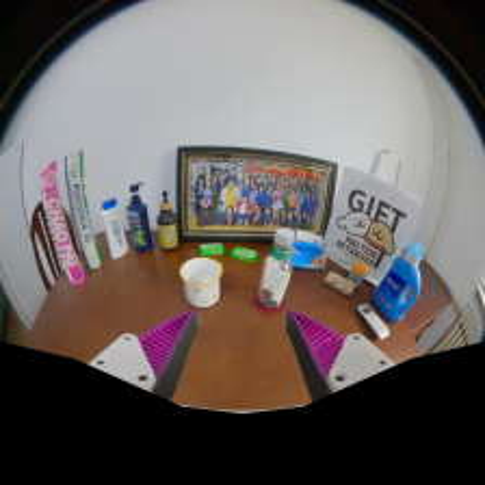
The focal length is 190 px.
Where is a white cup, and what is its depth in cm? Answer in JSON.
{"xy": [200, 276], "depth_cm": 47.3}
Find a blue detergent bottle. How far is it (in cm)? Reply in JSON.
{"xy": [397, 297], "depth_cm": 38.6}
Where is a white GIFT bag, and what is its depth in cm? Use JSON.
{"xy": [371, 224], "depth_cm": 51.0}
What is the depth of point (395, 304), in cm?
39.1
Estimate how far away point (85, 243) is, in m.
0.43
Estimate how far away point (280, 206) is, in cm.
69.1
